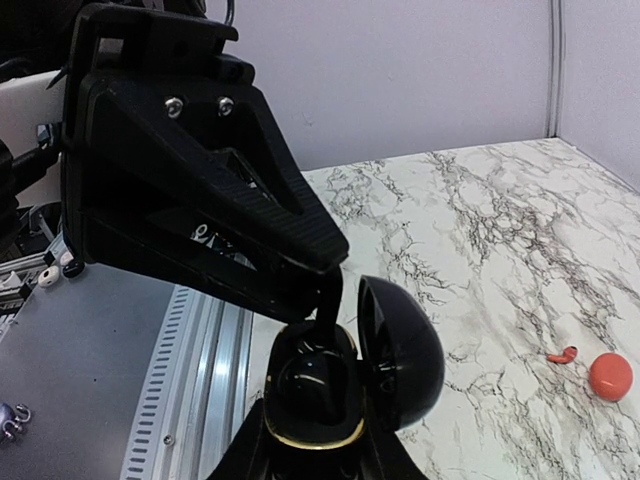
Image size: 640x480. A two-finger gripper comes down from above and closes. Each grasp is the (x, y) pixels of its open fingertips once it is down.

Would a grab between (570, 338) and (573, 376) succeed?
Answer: Yes

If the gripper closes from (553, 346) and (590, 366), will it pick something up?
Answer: No

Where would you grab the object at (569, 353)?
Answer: [[567, 343], [570, 370]]

